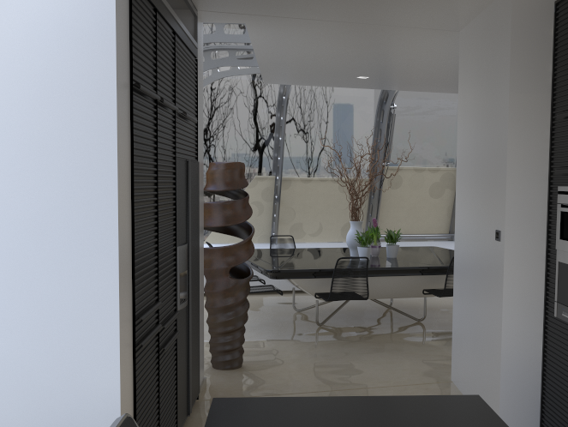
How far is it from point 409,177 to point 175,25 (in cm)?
769

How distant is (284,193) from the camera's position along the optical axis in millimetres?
11504

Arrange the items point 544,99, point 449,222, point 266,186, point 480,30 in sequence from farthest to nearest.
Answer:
point 449,222, point 266,186, point 480,30, point 544,99

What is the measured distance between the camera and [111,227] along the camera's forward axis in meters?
3.25

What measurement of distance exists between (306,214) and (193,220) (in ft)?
20.8

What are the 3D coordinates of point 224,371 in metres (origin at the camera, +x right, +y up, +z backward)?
(-0.52, -1.38, -6.65)

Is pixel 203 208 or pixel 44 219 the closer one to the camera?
pixel 44 219

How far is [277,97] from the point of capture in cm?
1103

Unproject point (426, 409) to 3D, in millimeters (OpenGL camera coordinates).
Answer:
(506, -697, -2651)

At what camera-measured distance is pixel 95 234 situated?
3.25 metres

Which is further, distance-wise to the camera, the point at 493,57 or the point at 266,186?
the point at 266,186

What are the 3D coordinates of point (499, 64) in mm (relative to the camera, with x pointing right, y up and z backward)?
(1422, 984, -4981)

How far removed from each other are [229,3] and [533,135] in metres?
2.30

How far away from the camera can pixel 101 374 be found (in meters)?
3.28

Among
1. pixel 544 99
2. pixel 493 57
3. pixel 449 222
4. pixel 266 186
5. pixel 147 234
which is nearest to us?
pixel 147 234

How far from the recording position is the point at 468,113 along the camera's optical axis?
5852mm

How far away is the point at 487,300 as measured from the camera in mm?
5156

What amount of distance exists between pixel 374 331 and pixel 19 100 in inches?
232

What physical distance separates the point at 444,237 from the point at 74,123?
972 centimetres

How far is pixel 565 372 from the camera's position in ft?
14.5

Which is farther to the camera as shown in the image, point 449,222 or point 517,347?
point 449,222

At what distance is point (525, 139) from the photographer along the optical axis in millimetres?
4745

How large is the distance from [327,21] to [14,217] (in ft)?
11.2
